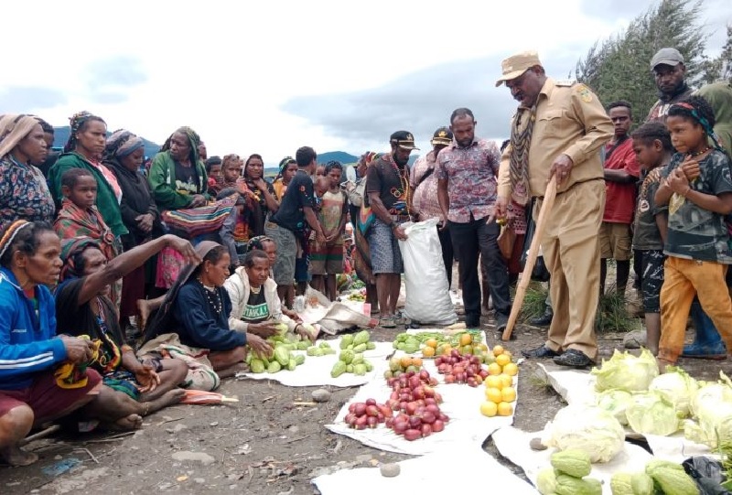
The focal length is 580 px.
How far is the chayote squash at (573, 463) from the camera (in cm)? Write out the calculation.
Opposite edges: (550, 457), (591, 467)
Real size ≈ 18.5 cm
Apparent size = √((591 − 550)² + (467 − 457)²) = 42 px
Depth = focal length × real size ÷ apparent size = 580 × 18.5 ÷ 42 = 255.5 cm
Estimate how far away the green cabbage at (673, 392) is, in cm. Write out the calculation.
Opposite edges: (652, 380), (691, 414)
Real size ≈ 29.3 cm
Apparent size = √((691 − 652)² + (414 − 380)²) = 52 px
Depth = focal length × real size ÷ apparent size = 580 × 29.3 ÷ 52 = 326.8 cm
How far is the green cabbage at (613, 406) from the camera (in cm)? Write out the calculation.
Opposite edges: (621, 390), (621, 424)
Real size ≈ 19.2 cm
Apparent size = 424 − 390 = 34 px
Depth = focal length × real size ÷ apparent size = 580 × 19.2 ÷ 34 = 327.5 cm
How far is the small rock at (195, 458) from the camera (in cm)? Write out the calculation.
Opposite edges: (171, 454), (215, 460)
Real size ≈ 25.6 cm
Apparent size = √((215 − 171)² + (460 − 454)²) = 44 px
Depth = focal length × real size ÷ apparent size = 580 × 25.6 ÷ 44 = 337.5 cm
